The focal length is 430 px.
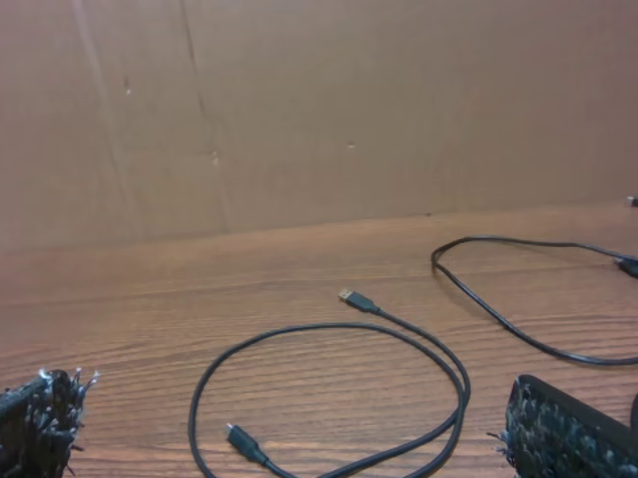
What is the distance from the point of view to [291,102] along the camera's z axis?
0.571 m

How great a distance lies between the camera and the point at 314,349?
1.275 feet

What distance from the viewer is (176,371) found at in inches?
15.02

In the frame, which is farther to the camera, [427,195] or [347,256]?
[427,195]

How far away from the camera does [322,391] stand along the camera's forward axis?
34.3 centimetres

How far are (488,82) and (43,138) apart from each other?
0.617 meters

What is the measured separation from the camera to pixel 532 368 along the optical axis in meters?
0.343

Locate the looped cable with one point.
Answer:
(330, 325)

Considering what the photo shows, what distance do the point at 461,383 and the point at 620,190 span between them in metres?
0.439

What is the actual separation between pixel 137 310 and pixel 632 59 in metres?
0.659

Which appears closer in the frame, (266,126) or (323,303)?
(323,303)

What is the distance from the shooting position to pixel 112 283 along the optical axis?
544mm

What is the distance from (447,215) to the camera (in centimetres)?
61.3

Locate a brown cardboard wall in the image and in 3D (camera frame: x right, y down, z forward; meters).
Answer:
[275,108], at (-0.058, -0.175, 0.575)

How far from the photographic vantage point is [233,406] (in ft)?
1.108

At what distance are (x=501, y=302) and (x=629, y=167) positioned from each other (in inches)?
12.98

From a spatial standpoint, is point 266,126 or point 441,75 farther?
point 266,126

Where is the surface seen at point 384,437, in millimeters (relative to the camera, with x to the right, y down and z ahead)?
(45, 137, 300)

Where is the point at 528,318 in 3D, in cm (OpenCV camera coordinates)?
(18.9, 7.2, 39.8)
